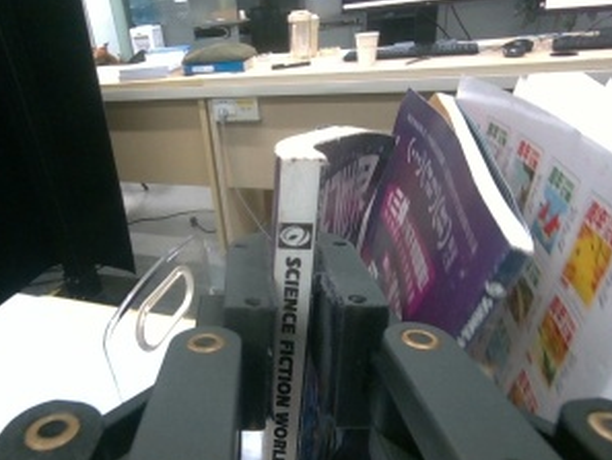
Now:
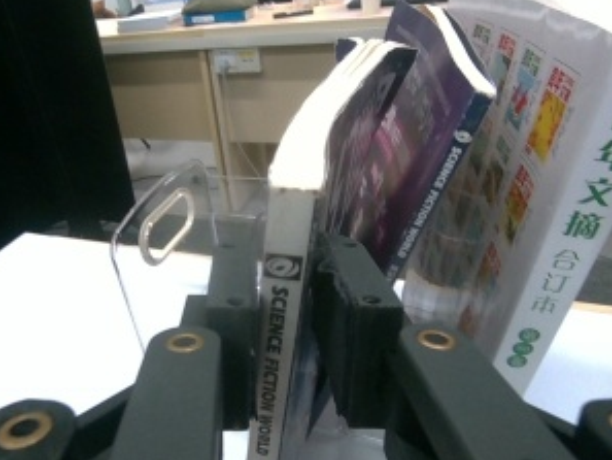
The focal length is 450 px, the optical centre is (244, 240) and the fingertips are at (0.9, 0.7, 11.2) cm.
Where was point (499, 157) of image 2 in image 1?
[527, 275]
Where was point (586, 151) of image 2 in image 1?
out of view
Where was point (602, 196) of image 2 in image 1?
out of view
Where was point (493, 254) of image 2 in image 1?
[526, 387]
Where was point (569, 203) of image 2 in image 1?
out of view
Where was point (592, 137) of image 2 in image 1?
out of view
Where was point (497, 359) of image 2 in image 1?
out of view
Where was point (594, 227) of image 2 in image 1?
out of view
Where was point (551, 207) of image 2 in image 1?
[604, 368]
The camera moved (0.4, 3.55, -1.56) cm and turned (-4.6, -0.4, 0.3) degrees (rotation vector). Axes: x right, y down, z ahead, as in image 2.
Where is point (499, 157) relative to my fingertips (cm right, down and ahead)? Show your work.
Same point in image 1: (527, 275)
Lens distortion: small
Corrected for the turn = (527, 275) rotated by (4.6, 0.4, -0.3) degrees = (531, 237)
Disparity in y = 237 - 157 = 80 px
Pixels from centre = 237 - 240 = -3 px
Depth = (focal length * move down - pixels from centre * move ahead) / disparity = (450 * 3.55 - (-3) * (-1.56)) / 80 = (1597.5 - 4.68) / 80 = 1592.82 / 80 = 19.9 cm
Right of the camera = (x - centre x) * depth / focal length = (499 - 244) * 19.9 / 450 = 11.3 cm
Down from the camera = (y - centre y) * depth / focal length = (157 - 240) * 19.9 / 450 = -3.7 cm
From the fingertips = (right, down, depth) - fingertips = (11.3, -3.7, 19.9) - (0.9, 0.7, 11.2) = (10.4, -4.4, 8.7) cm
Would closing now pinch that exact spot? no
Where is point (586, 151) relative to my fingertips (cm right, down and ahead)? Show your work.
Same point in image 1: out of view, so can't triangulate
Depth ≈ 12.7 cm
Right of the camera = (x - centre x) * depth / focal length = (586 - 244) * 12.7 / 450 = 9.7 cm
Down from the camera = (y - centre y) * depth / focal length = (151 - 240) * 12.7 / 450 = -2.5 cm
From the fingertips = (right, down, depth) - fingertips = (9.7, -2.5, 12.7) - (0.9, 0.7, 11.2) = (8.8, -3.2, 1.5) cm
Would closing now pinch that exact spot? no
